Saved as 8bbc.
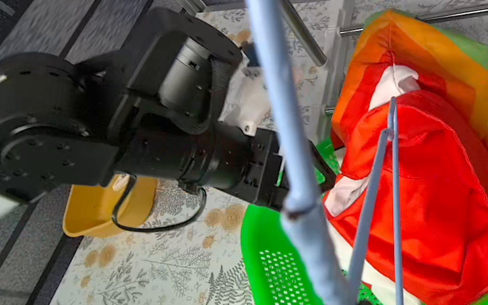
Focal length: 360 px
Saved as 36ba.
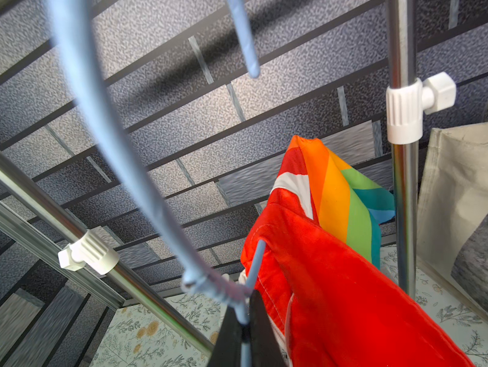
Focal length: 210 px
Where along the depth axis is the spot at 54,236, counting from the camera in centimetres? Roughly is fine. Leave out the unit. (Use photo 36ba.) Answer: 60
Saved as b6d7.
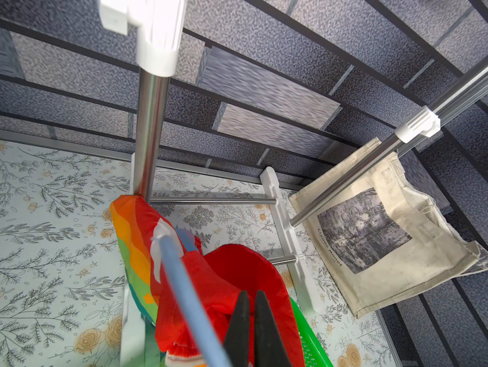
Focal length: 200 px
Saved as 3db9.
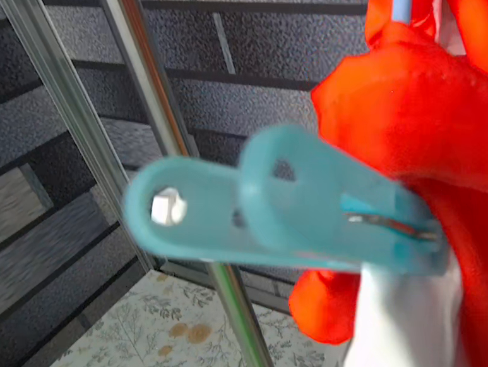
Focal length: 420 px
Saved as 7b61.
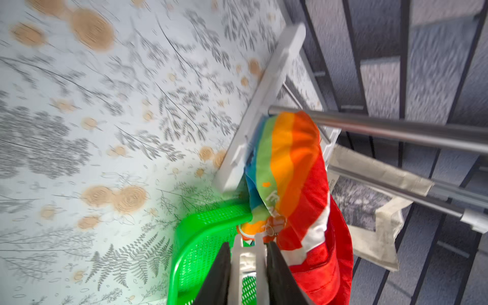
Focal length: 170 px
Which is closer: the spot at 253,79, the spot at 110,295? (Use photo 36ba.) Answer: spot at 253,79
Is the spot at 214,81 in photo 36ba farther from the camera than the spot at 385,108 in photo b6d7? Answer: no
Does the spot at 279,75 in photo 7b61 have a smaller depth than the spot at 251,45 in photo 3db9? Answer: yes
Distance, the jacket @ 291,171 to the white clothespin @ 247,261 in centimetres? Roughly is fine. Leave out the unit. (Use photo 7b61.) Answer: 16
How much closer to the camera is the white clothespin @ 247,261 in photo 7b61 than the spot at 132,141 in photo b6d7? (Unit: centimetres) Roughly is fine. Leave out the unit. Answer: 43
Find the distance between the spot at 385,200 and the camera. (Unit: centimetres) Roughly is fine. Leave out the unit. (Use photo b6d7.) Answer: 49
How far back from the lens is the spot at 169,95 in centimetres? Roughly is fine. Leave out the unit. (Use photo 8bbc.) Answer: 28
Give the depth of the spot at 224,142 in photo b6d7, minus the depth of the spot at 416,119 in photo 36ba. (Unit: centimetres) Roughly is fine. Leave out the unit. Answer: 37
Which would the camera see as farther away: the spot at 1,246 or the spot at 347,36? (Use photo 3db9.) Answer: spot at 1,246
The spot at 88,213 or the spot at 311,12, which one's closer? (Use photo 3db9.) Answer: spot at 311,12
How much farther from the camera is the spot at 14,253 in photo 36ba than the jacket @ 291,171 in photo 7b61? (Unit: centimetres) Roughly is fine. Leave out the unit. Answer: 32
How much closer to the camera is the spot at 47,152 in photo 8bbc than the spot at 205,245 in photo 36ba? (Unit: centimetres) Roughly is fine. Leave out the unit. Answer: 34
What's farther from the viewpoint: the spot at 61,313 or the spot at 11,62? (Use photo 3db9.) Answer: spot at 61,313
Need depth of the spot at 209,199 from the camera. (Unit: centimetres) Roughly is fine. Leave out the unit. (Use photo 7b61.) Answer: 38
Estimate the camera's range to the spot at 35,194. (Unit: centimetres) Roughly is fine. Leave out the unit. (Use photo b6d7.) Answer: 39
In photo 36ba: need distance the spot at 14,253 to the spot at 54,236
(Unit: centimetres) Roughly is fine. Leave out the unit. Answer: 8
